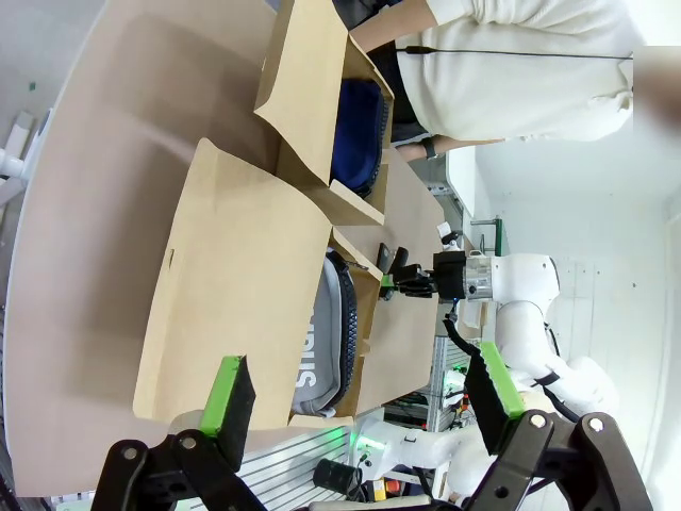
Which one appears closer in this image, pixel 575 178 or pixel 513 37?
pixel 513 37

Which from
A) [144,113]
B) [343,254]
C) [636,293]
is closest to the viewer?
[144,113]

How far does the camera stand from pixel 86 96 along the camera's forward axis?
0.850 ft

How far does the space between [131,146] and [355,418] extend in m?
0.940

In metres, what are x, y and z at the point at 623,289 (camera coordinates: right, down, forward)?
(2.491, 0.246, 2.757)

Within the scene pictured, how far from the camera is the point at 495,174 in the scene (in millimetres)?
3318

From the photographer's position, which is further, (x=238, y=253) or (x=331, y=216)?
(x=331, y=216)

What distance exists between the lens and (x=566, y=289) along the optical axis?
3053 millimetres

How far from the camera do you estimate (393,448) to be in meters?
1.004

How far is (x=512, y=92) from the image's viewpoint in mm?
741

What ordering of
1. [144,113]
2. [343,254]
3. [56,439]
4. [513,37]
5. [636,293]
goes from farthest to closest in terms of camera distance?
[636,293] > [513,37] > [343,254] > [144,113] > [56,439]

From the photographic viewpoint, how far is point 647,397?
2.372 meters

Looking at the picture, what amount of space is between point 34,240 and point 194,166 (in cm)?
14.8

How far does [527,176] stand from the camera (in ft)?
10.470

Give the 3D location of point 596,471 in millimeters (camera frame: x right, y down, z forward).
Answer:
(64, 52, 71)

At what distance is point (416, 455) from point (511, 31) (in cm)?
108.7

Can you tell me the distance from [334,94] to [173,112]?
0.208 m

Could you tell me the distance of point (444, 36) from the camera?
2.425 feet

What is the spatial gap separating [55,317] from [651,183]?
12.604 feet

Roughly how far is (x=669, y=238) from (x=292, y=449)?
11.909 ft

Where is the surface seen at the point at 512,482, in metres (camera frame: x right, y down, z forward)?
(0.037, 0.048, 0.069)

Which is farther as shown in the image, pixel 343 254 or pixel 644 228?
pixel 644 228

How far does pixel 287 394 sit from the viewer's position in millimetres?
394
